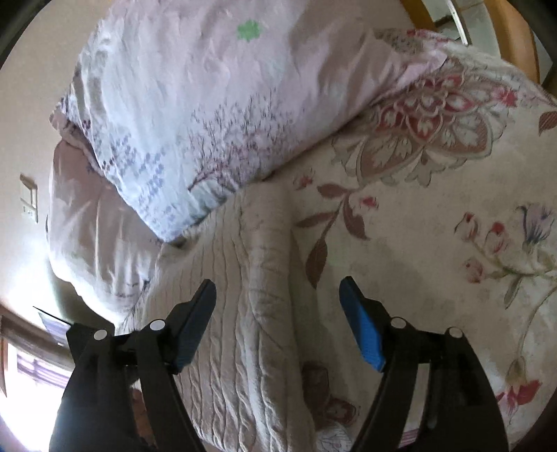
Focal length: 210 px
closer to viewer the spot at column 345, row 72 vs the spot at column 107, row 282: The spot at column 345, row 72.
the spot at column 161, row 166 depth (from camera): 8 inches.
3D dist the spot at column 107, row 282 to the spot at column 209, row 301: 17 inches.
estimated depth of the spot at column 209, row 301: 4 inches.
